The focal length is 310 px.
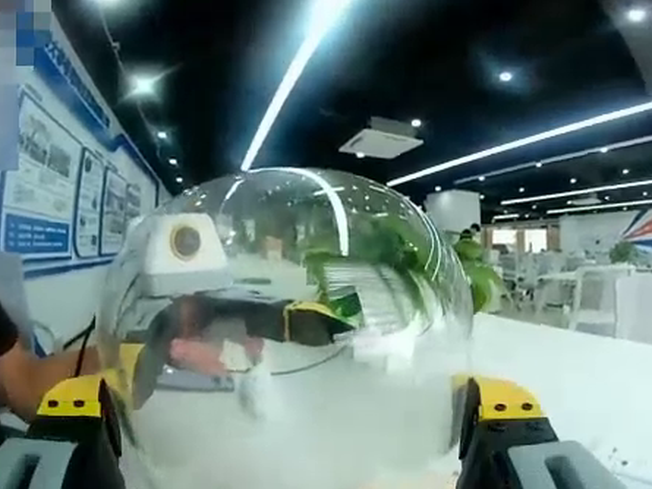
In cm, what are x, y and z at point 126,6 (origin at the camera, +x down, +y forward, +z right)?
(-189.6, 151.6, -153.1)

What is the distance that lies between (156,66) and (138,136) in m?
1.69

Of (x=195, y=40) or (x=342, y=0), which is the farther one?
(x=195, y=40)

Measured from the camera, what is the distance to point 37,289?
1430 millimetres

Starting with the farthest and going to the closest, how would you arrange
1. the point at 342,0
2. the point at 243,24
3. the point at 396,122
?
the point at 396,122, the point at 243,24, the point at 342,0

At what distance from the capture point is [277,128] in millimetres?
3941

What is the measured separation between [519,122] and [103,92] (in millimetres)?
4858

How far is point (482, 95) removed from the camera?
9.252 ft

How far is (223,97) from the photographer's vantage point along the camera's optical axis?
3115 millimetres

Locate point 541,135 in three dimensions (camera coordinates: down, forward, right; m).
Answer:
(-1.404, 3.249, 2.947)

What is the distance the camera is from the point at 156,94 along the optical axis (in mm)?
2905

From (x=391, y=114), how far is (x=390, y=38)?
1.32 m

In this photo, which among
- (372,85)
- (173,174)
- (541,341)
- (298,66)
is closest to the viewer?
(541,341)

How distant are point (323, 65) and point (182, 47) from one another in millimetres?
1369

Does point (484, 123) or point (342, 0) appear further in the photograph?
point (484, 123)

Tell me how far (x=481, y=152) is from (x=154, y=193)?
5722mm

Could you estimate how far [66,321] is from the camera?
185.7cm

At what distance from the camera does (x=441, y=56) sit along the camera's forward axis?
7.696 ft

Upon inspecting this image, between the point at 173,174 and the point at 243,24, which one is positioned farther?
the point at 173,174

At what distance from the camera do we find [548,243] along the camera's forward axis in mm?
4876

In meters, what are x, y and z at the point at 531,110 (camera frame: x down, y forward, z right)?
(-1.540, 2.856, 2.501)

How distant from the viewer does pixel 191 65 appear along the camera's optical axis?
8.160 feet

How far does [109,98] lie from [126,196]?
1.61m
